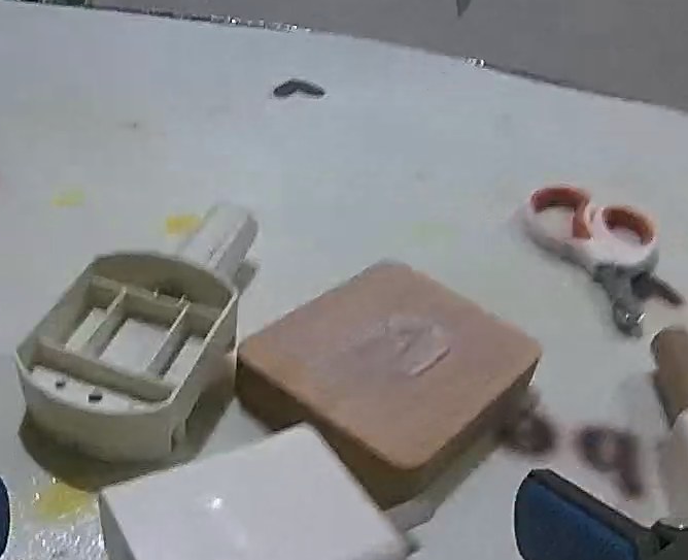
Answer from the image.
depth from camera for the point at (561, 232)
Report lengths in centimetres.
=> Roughly 32 centimetres.
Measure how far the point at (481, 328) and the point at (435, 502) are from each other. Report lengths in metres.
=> Straight line: 0.06 metres.
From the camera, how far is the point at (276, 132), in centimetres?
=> About 38 centimetres.
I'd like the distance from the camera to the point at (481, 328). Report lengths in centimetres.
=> It's roughly 23 centimetres from the lens.
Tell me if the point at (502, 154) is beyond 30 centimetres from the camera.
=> Yes.
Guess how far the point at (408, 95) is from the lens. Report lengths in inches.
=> 17 inches or so.
